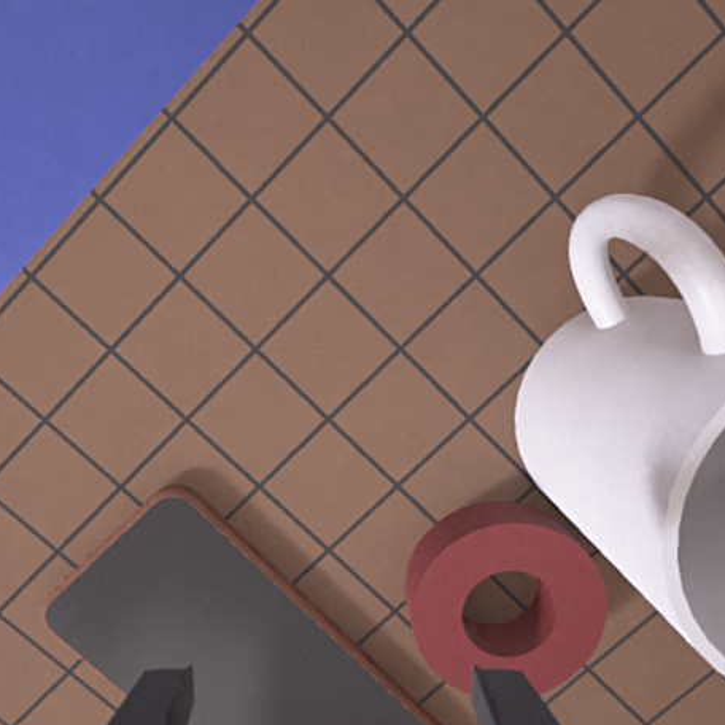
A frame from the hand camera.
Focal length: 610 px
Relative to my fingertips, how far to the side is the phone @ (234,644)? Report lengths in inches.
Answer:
1.4 in left
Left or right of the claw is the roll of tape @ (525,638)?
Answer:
right
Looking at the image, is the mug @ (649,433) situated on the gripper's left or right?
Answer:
right
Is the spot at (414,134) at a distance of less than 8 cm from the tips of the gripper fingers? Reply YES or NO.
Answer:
NO
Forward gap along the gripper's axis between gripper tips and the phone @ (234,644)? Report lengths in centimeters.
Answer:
10.4 cm
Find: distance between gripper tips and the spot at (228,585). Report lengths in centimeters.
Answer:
11.5 cm
